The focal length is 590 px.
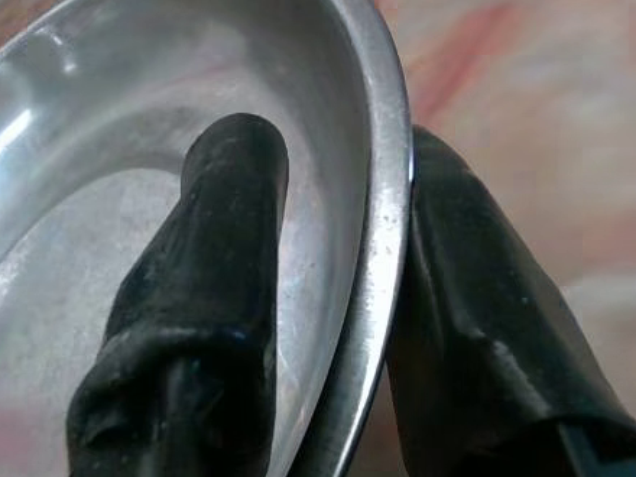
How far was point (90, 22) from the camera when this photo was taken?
0.172m

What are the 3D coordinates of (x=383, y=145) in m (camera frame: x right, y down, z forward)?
(0.008, -0.012, 0.076)

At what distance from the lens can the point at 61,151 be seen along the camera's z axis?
18.7 centimetres

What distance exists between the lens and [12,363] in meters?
0.154

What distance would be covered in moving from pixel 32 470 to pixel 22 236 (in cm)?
7.9

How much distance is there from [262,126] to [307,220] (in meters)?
0.029

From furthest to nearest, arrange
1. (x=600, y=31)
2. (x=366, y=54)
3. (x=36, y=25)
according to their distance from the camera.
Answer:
(x=600, y=31) → (x=36, y=25) → (x=366, y=54)

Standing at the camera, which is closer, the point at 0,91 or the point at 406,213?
the point at 406,213

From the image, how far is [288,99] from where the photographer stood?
13.4 cm

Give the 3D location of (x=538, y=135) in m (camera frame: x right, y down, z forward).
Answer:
(0.071, -0.033, 0.186)

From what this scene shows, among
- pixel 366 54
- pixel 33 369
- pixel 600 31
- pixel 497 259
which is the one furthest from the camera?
pixel 600 31

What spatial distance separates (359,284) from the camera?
0.067 m

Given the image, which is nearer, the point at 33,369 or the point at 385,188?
the point at 385,188

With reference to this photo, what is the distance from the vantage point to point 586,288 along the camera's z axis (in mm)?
144

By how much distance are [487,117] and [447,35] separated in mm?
64

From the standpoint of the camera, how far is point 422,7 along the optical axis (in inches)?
10.61

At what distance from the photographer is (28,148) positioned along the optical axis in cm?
19.0

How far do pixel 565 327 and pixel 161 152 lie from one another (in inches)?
5.09

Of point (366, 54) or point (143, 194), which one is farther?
point (143, 194)

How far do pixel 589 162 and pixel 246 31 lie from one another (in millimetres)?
106

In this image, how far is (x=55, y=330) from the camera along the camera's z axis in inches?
5.99

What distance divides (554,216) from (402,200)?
0.353 feet

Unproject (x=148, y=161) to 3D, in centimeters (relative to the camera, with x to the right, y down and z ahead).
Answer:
(-4.9, -2.2, 16.6)
